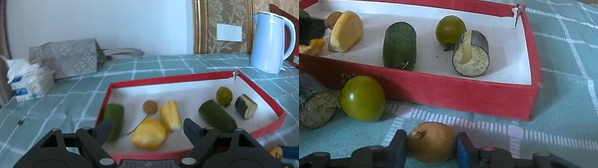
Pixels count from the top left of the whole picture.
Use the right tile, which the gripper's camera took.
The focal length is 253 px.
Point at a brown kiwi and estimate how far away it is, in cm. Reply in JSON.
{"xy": [431, 141], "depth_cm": 13.3}
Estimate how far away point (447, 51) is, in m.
0.281
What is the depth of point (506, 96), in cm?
18.1
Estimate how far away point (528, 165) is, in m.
0.086
